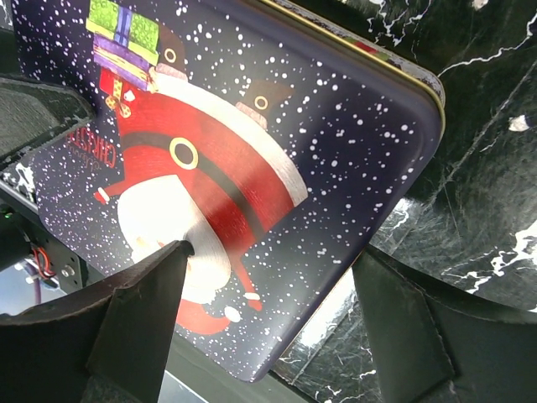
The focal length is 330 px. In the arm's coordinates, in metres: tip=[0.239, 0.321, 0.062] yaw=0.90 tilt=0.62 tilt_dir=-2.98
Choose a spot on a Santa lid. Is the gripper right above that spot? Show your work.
Santa lid: at (263, 96)
Spot straight below the gripper: (267, 247)
Gap right in the image ≈ 0.009 m
Gap up in the image ≈ 0.069 m
Image right, in the arm's axes = (cos(yaw), sin(yaw)) = (cos(0.90), sin(0.90)) = (0.622, 0.783)
Image up, in the arm's axes = (-sin(yaw), cos(yaw)) = (-0.783, 0.622)
Move = gap right * image right + gap up * image up = 0.009 * (0.622, 0.783) + 0.069 * (-0.783, 0.622) = (-0.048, 0.050) m
Goal = tip + move = (0.239, 0.321) + (-0.048, 0.050) = (0.191, 0.371) m
Distance to move = sqrt((-0.048)^2 + 0.050^2) = 0.069 m
Lined up (within 0.02 m)? 0.069 >= 0.02, so no
